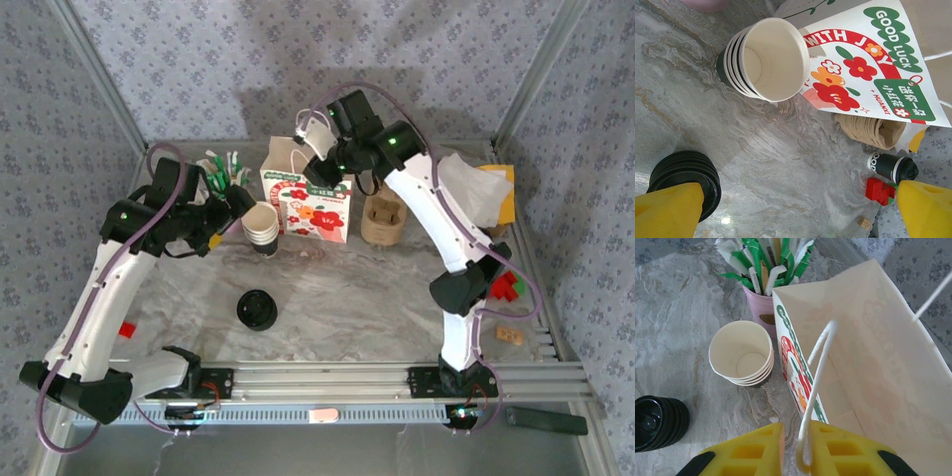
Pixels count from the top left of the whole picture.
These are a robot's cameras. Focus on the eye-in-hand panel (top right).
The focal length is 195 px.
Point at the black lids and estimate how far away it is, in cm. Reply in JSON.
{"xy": [684, 169], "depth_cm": 25.2}
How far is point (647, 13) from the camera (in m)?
0.266
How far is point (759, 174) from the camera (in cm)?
40.6
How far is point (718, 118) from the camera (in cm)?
34.1
